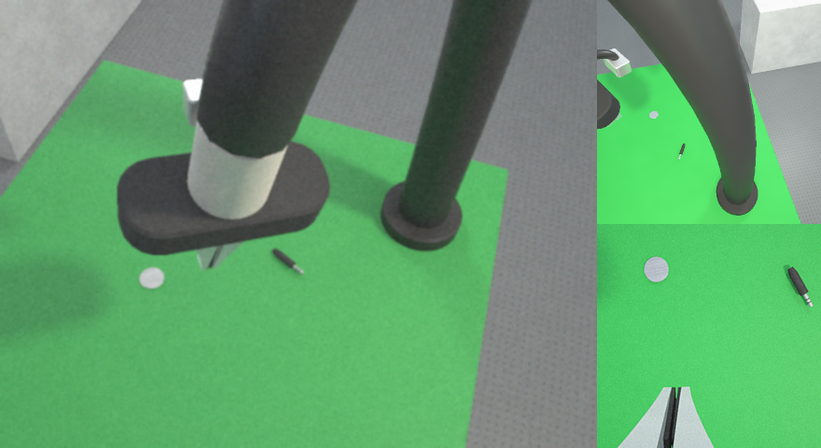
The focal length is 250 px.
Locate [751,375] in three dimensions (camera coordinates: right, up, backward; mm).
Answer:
(44, -41, -258)

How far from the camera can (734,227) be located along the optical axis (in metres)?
0.242

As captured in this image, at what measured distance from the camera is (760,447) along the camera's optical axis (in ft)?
0.875

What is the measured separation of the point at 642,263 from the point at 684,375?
0.123 meters

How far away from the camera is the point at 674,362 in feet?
0.854

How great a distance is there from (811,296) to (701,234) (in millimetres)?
124

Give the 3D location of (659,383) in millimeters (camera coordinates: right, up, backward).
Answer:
(-53, -50, -263)

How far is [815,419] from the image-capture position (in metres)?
0.261

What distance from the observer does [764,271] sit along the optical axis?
246 mm

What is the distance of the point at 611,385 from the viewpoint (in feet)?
0.874

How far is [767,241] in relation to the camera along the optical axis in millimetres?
242

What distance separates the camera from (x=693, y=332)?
0.839 feet

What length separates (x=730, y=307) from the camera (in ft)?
0.824

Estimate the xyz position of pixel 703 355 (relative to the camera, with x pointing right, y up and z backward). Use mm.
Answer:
(-5, -20, -258)

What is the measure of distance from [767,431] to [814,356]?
92mm
